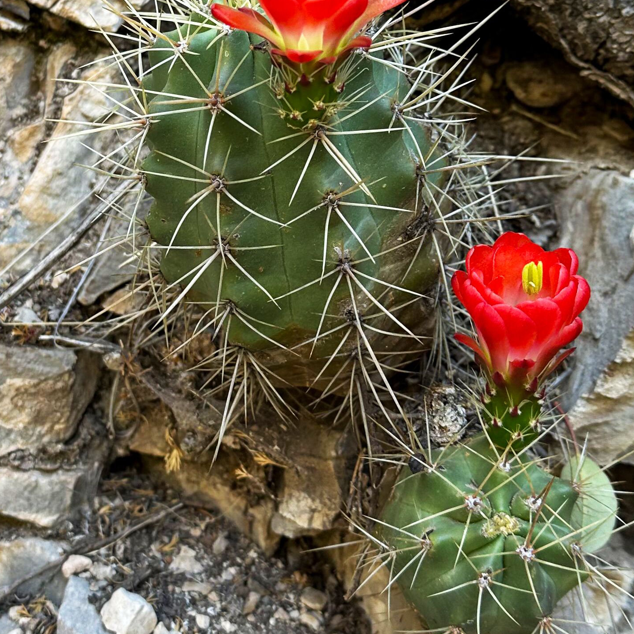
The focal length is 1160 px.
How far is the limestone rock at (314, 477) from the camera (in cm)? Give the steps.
Opposite edges: (324, 425), (293, 536)
Physical size ≈ 3.2 cm
Size in pixels = sqrt((324 - 293)^2 + (536 - 425)^2) = 115 px
Distance = focal length * physical size / size in pixels = 1160 * 3.2 / 115 = 32.3 cm
